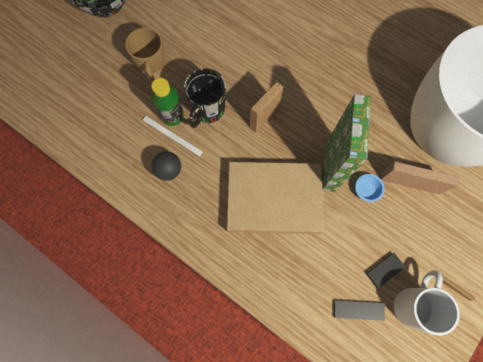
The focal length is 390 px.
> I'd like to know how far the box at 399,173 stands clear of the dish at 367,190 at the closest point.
0.8 cm
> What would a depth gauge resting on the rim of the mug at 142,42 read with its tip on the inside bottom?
5.4 cm
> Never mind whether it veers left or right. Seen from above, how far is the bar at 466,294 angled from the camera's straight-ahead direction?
54 degrees
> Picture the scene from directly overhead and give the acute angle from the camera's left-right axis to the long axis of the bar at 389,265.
35 degrees
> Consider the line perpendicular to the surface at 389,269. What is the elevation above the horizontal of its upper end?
90 degrees
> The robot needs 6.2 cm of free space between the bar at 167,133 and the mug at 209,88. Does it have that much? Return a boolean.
false
